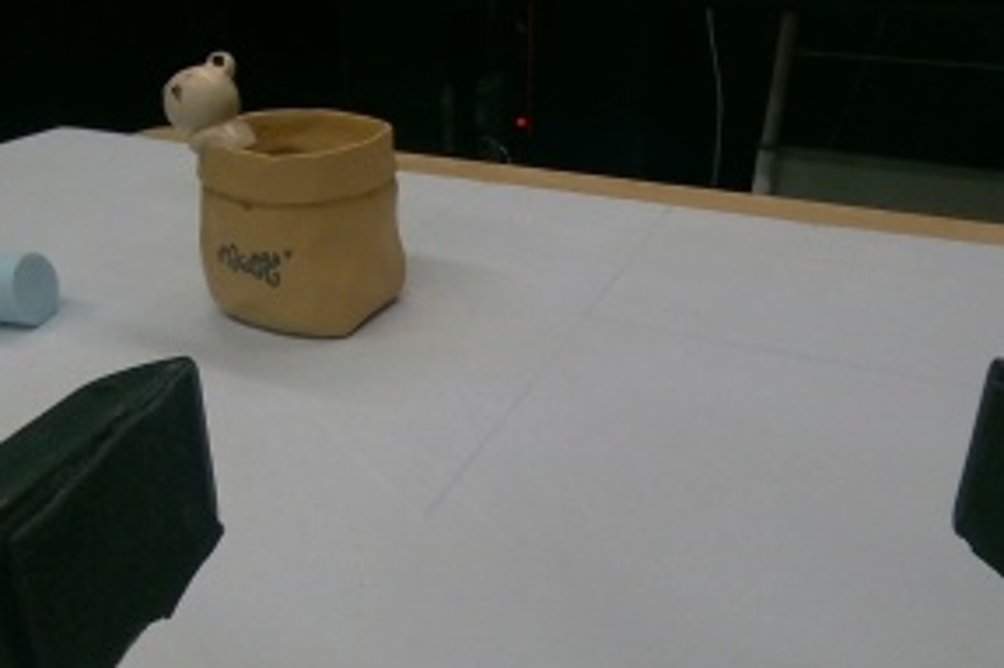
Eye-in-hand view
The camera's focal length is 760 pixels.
Determine the physical width of the pot. -> 7.8 centimeters.
From where this photo was taken, how far away is the pot? -> 28.3 centimeters.
